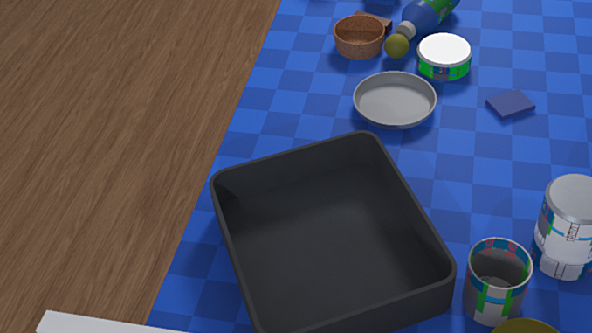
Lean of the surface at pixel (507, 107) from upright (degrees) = 90
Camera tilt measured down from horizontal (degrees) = 46
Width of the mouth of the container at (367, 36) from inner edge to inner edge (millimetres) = 80
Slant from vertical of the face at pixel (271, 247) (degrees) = 90
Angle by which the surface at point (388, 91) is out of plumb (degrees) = 90
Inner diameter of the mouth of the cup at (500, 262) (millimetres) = 64
